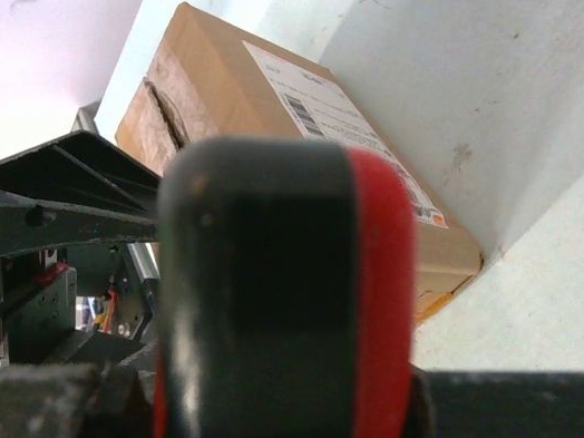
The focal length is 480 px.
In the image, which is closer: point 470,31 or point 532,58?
point 532,58

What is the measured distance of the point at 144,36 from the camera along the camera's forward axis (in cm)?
58.1

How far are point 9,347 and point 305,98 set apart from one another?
18.3 centimetres

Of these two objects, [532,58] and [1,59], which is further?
[1,59]

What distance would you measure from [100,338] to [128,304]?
266 millimetres

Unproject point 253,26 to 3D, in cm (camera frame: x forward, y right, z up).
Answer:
(41.3, -3.4, 16.6)

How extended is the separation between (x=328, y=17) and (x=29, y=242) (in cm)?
27.3

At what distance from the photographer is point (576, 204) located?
21.5 centimetres

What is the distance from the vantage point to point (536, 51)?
0.237 meters

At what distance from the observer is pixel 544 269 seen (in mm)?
221

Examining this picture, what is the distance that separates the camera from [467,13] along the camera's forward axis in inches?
10.50

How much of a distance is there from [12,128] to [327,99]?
23.85 inches

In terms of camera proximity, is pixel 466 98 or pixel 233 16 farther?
pixel 233 16

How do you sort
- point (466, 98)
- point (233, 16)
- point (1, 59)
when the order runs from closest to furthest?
1. point (466, 98)
2. point (233, 16)
3. point (1, 59)

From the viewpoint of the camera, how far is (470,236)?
9.58 inches

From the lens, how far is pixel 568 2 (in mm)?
229

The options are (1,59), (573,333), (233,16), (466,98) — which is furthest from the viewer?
(1,59)

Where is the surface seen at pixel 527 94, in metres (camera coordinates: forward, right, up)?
(0.237, 0.113, 0.060)

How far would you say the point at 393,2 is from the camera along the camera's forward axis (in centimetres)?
30.5

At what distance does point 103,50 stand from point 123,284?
371 mm

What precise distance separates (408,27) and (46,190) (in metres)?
0.227

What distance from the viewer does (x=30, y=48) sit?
0.633 m

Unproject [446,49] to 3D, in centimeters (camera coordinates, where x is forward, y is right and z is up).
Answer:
(27.3, 8.6, 9.5)
